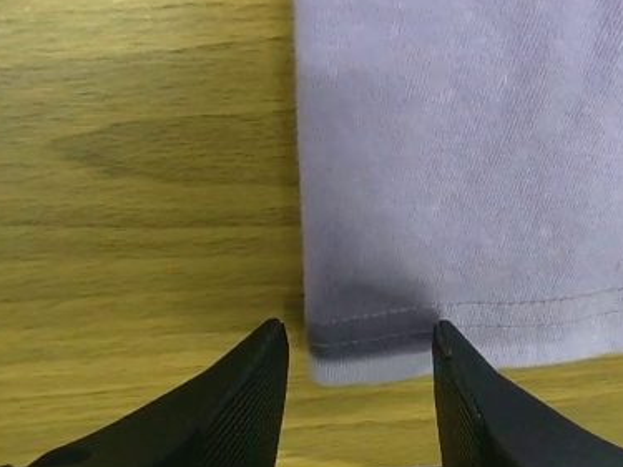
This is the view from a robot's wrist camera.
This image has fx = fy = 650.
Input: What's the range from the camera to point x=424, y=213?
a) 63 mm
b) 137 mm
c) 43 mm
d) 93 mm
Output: b
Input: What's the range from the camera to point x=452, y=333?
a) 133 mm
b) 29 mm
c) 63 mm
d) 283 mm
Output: a
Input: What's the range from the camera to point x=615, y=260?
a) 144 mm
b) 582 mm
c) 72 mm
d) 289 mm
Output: a
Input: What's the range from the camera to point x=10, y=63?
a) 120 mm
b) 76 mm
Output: a
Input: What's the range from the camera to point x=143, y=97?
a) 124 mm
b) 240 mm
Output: a
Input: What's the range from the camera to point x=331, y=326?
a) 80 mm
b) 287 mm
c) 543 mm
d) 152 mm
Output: d
